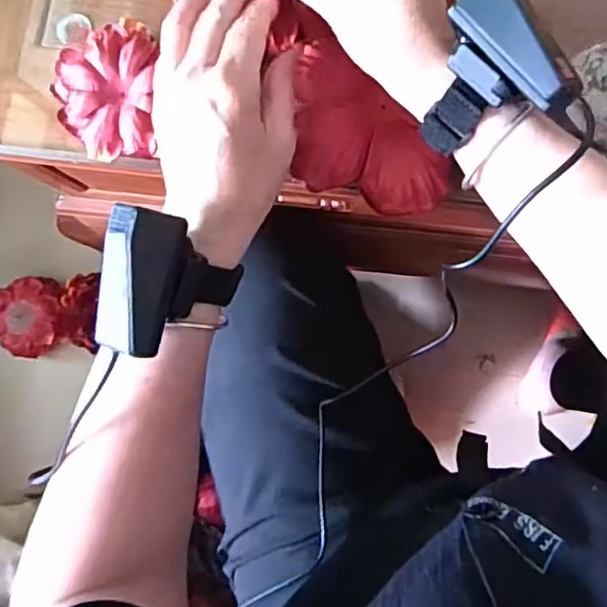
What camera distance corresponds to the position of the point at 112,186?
55.4 centimetres

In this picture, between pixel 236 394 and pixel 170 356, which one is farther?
pixel 236 394

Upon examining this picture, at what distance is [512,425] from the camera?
33.66 inches

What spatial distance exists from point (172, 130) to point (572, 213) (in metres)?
0.219

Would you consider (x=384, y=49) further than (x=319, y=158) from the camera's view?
No

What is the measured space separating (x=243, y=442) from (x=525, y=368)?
51.6 centimetres

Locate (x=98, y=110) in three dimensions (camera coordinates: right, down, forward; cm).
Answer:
(-12.6, -12.2, 37.9)

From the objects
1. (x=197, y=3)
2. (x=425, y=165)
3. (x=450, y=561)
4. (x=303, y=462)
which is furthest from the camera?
(x=303, y=462)

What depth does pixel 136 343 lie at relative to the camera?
29.7cm

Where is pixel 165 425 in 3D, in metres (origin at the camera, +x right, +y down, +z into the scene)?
(-0.073, 0.065, 0.348)

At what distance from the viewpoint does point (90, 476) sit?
332 millimetres

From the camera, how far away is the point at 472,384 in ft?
2.923

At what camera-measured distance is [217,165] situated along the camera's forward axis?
0.317 metres

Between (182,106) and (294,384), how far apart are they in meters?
0.238

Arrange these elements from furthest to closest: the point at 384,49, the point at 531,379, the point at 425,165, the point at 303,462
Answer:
the point at 531,379
the point at 303,462
the point at 425,165
the point at 384,49

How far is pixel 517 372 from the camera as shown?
85.8cm

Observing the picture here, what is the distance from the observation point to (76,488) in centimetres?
33.4

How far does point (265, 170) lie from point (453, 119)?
0.106 metres

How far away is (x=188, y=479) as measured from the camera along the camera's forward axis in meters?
0.380

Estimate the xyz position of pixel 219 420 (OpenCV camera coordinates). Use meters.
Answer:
(-0.063, 0.088, 0.493)

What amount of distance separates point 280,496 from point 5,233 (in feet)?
2.538

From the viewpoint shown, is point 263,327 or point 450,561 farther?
point 263,327

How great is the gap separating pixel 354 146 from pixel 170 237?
0.463 ft
